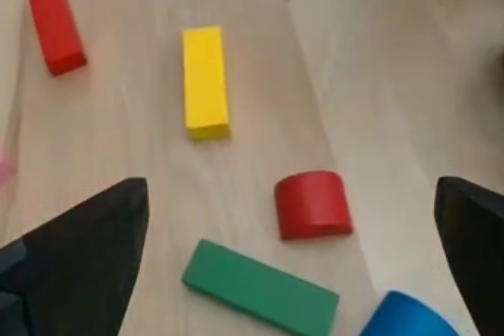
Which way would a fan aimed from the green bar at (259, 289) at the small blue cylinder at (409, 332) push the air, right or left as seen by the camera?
right
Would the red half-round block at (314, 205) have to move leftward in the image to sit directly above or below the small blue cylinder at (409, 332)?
no
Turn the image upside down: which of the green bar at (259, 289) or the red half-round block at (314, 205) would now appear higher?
the green bar
